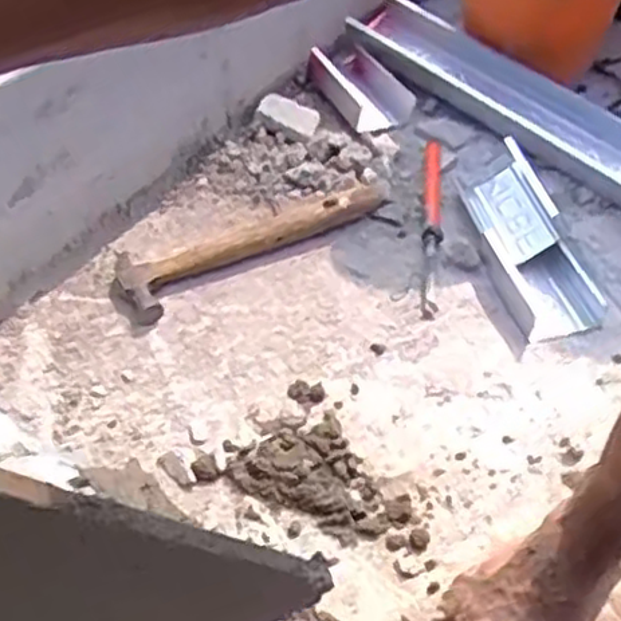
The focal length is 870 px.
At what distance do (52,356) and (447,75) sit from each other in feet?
1.905

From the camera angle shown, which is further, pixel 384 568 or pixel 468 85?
pixel 468 85

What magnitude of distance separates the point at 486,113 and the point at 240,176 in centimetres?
31.1

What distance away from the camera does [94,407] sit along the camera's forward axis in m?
0.776

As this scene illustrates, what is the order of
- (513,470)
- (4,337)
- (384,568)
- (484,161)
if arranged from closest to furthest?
1. (384,568)
2. (513,470)
3. (4,337)
4. (484,161)

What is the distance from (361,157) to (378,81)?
10.6 centimetres

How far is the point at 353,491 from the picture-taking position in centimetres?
71.7

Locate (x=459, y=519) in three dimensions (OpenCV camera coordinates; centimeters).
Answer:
(12.1, 17.1, 70.6)

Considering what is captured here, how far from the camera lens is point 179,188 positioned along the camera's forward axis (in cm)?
98.3

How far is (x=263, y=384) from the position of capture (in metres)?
0.798

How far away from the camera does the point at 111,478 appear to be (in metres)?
0.464

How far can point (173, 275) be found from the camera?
0.878m

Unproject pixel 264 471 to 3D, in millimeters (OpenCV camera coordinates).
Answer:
(-38, 135, 721)

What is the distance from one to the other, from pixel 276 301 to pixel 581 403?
0.304 metres

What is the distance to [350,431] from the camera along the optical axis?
2.512 feet

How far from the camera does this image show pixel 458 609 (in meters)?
0.635

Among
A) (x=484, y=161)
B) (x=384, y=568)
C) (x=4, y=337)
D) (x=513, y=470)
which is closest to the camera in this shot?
(x=384, y=568)

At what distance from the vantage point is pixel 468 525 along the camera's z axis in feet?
2.296

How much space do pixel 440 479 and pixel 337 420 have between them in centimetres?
10.3

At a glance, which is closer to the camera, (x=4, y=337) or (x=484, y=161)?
(x=4, y=337)

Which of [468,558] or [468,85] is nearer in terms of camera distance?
[468,558]

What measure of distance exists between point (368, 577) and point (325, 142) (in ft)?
1.770

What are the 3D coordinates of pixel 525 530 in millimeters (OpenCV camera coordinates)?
(170, 174, 688)
